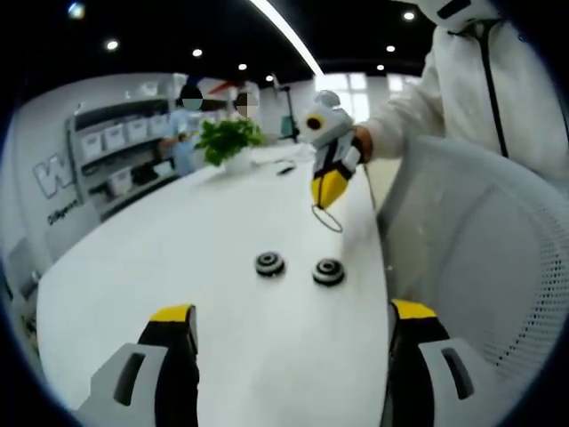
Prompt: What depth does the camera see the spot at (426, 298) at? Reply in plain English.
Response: The scene depth at the spot at (426, 298) is 157 millimeters.

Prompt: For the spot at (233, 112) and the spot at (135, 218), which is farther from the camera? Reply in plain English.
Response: Between the spot at (233, 112) and the spot at (135, 218), the one lying at greater depth is the spot at (233, 112).

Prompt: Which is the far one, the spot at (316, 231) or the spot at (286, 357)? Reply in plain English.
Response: Between the spot at (316, 231) and the spot at (286, 357), the one lying at greater depth is the spot at (316, 231).

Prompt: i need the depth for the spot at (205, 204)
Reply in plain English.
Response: In camera coordinates, the spot at (205, 204) has a depth of 583 millimeters.

